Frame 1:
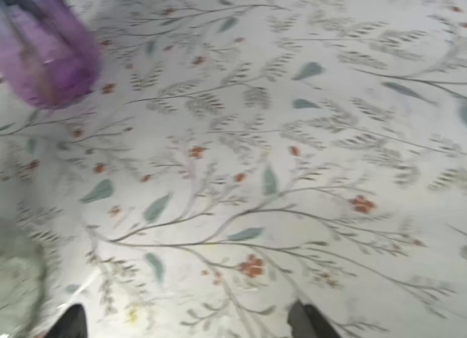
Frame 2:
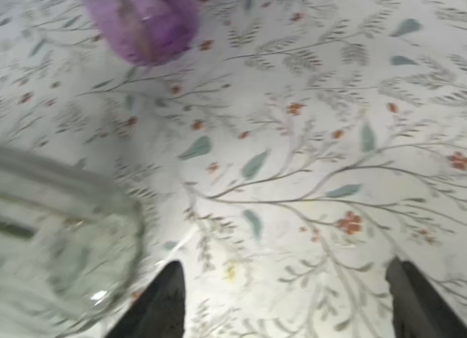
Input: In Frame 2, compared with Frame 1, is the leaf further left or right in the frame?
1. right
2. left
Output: 1
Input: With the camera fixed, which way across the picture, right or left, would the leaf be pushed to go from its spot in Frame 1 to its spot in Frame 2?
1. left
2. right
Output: 2
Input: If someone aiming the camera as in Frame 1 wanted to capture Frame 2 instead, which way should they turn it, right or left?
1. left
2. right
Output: 1
